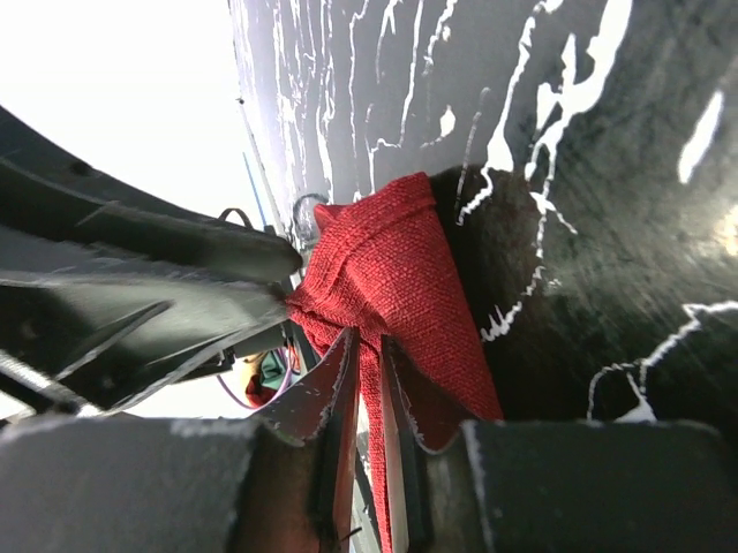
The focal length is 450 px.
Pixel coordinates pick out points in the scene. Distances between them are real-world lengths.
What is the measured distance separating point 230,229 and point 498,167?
0.094 metres

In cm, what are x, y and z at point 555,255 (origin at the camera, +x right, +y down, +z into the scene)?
(3.2, -0.5, 7.9)

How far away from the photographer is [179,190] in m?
0.670

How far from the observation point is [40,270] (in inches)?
5.01

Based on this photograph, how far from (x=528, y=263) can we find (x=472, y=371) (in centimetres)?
2.9

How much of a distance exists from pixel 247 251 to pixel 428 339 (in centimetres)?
7.5

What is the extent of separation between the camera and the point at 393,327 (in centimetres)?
11.0

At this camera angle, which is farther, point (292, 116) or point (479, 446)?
point (292, 116)

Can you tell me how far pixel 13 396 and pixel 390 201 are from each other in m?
0.143

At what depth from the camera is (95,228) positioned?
5.82 inches

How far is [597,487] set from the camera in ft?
0.100

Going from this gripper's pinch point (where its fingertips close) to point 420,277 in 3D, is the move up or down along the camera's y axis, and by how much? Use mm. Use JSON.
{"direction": "up", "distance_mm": 20}

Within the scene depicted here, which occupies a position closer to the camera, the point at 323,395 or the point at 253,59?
the point at 323,395

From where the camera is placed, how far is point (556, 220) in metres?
0.077

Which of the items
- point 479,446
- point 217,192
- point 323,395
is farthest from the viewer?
point 217,192

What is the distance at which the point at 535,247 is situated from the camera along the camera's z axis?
0.275 feet

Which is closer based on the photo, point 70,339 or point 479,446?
point 479,446

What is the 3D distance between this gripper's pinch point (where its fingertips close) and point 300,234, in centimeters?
20.1

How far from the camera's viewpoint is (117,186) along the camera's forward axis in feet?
0.505

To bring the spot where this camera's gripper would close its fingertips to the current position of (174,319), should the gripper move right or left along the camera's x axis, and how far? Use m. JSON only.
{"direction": "left", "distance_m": 0.063}

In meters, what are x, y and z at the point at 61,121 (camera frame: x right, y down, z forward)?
(-0.368, -0.189, 0.526)

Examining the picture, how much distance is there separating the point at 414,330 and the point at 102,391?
0.122 metres

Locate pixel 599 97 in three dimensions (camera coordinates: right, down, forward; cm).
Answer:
(3.2, -2.6, 6.3)

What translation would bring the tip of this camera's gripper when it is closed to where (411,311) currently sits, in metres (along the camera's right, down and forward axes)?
(0.010, -0.012, -0.045)

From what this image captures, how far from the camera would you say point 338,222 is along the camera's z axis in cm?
11.4

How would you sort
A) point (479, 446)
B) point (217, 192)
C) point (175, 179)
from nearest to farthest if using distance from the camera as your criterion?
1. point (479, 446)
2. point (175, 179)
3. point (217, 192)

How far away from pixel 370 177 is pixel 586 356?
0.346 ft
